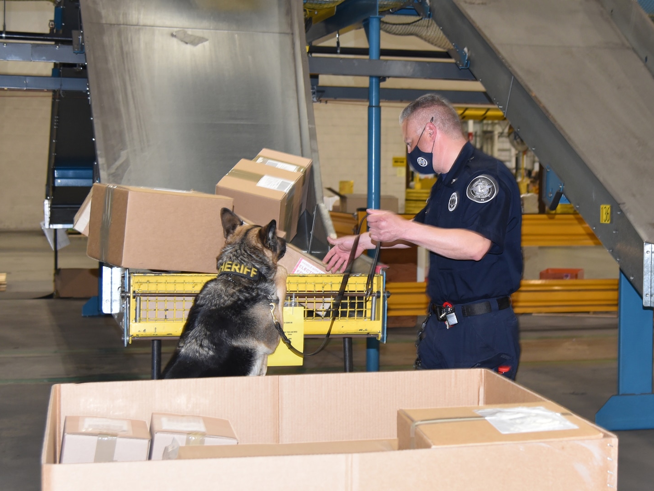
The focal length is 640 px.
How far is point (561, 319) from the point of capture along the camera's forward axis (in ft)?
26.8

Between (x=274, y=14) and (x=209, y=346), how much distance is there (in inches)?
168

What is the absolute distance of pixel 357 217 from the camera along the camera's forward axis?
8.19 metres

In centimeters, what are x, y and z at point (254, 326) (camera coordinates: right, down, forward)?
(-30, 33, 264)

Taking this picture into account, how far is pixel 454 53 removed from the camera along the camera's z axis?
16.4 ft

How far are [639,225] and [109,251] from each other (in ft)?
9.01

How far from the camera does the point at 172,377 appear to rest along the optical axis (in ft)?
8.05

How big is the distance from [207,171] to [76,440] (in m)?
4.03

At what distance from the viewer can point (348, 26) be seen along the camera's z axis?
5.83 m

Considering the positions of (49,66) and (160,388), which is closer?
(160,388)

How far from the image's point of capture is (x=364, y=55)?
29.2 feet

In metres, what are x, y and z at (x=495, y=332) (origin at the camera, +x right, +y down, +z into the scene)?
(0.67, 0.34, 2.53)

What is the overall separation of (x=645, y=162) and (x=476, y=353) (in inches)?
79.0

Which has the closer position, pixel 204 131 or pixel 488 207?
pixel 488 207

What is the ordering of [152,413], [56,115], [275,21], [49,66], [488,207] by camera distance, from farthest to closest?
[49,66]
[56,115]
[275,21]
[488,207]
[152,413]

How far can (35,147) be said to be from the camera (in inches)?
712

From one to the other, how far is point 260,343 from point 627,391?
114 inches

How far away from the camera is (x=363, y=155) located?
18.3 meters

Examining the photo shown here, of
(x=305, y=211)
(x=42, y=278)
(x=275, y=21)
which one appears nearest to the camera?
(x=305, y=211)

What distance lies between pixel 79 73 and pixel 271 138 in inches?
115

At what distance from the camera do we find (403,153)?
1845 cm

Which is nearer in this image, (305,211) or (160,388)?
(160,388)

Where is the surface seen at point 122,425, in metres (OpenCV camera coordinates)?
(-0.39, 0.34, 1.21)
